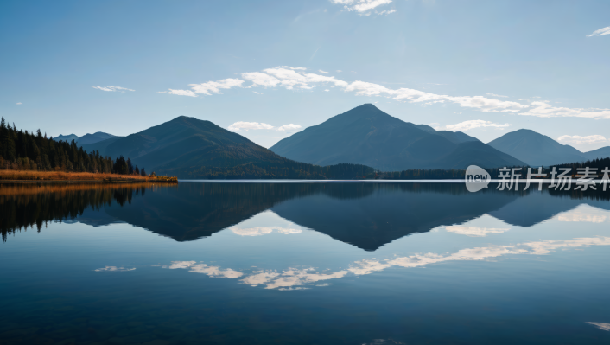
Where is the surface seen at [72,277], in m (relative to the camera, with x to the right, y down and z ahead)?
(-11.01, 4.97, 17.66)

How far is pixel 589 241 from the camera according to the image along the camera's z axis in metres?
28.3

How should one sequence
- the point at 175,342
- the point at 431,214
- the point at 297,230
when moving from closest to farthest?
the point at 175,342, the point at 297,230, the point at 431,214

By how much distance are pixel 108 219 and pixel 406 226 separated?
32.4 metres

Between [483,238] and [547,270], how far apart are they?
428 inches

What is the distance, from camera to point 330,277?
17.7 metres

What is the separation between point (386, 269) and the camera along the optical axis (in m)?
19.5

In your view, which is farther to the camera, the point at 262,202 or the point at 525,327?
the point at 262,202

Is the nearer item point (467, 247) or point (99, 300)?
point (99, 300)

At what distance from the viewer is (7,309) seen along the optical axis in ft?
42.2

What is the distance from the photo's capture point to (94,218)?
41.8 meters

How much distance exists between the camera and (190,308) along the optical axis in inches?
520

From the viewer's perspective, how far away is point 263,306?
13.5 m

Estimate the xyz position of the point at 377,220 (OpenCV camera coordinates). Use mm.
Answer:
(8403, 5573, 42873)

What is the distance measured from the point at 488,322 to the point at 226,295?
9.58 meters

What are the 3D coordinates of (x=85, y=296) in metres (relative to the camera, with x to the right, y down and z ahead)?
(-8.57, 4.85, 14.58)

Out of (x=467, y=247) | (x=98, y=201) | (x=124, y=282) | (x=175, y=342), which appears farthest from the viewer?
(x=98, y=201)

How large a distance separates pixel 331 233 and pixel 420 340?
21936 mm

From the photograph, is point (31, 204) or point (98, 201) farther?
point (98, 201)

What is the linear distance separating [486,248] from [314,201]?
167ft

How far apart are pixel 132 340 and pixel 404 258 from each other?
1590cm

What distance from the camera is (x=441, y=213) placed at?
50235 millimetres

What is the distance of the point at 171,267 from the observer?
19.6 m
